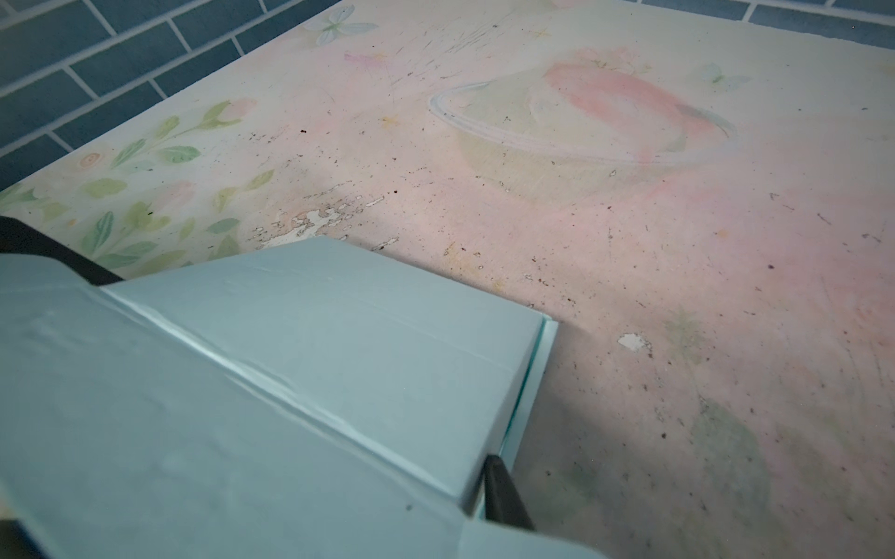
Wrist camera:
For the fingers to point straight at the finished light blue box at 275,402, how much horizontal and vertical travel is needed? Use m. Number only. Use signs: + is right and up.
(-0.050, 0.021)
What distance is the finished light blue box at 275,402 from the camera at? Use m. Number only.
0.090
